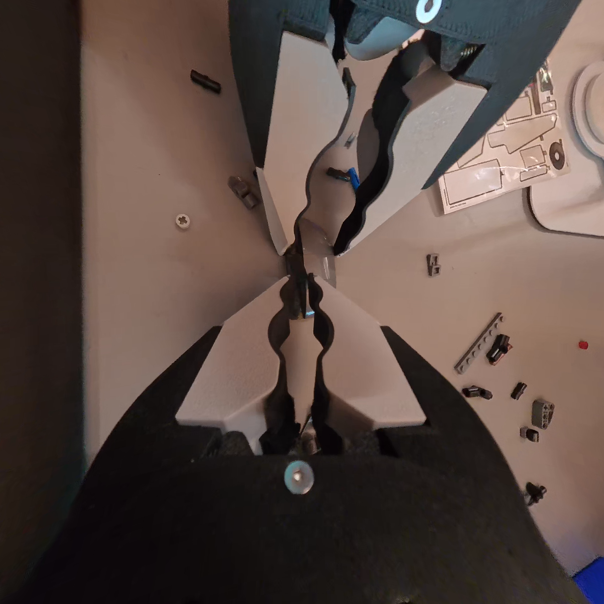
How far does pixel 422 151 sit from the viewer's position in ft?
0.334

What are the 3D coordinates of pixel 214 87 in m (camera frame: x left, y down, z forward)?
(0.050, -0.124, 0.146)

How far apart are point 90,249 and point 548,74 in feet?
1.232

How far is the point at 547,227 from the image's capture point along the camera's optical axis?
22.6cm

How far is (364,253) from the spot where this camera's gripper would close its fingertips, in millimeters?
56

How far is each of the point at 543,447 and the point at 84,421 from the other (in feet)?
1.189

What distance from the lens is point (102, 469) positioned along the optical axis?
0.054 meters

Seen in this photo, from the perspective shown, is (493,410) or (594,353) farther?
(594,353)

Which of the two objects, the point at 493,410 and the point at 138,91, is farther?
the point at 493,410

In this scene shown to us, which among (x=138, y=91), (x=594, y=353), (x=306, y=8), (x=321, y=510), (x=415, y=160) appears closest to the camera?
(x=321, y=510)

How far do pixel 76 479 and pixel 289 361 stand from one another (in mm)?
125

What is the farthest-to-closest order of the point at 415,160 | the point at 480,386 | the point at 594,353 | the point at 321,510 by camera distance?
1. the point at 594,353
2. the point at 480,386
3. the point at 415,160
4. the point at 321,510

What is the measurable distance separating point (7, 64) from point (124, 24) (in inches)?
2.48

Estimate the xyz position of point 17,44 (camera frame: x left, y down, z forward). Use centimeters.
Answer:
(12.4, -11.2, 11.1)

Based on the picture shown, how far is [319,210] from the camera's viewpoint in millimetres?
171

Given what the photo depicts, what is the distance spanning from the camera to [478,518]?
0.146ft

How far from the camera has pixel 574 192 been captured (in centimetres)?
23.4

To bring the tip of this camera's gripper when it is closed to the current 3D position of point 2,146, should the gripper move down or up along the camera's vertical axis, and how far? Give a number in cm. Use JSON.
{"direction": "up", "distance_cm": 5.2}

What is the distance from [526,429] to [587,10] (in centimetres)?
38.5

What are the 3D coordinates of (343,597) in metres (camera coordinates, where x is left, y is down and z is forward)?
(-0.006, 0.043, 0.037)

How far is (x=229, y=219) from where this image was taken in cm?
15.5

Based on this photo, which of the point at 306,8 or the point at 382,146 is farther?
the point at 382,146

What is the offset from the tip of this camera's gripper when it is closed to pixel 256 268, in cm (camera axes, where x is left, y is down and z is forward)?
(2.9, -0.6, 0.8)

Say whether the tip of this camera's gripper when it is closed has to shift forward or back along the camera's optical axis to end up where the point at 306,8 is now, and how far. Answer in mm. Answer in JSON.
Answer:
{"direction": "back", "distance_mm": 87}

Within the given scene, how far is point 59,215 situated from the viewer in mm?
122

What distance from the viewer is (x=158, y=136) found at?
5.62 inches

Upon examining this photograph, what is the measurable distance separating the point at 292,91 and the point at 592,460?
0.411 metres
